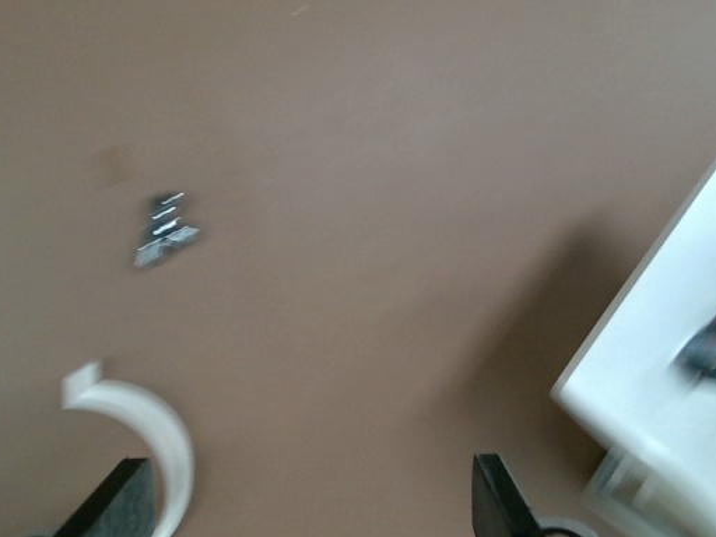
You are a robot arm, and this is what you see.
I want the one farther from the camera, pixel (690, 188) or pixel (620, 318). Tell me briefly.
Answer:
Pixel (690, 188) is the farther one.
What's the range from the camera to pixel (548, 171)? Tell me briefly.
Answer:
The camera is 56.1 cm from pixel (548, 171).
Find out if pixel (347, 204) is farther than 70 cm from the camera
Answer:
Nope
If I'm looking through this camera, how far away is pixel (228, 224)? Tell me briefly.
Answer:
It's about 47.3 cm away.
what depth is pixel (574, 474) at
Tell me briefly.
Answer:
57.4 cm.
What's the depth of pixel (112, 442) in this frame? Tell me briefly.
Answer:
I'd say 45.1 cm.
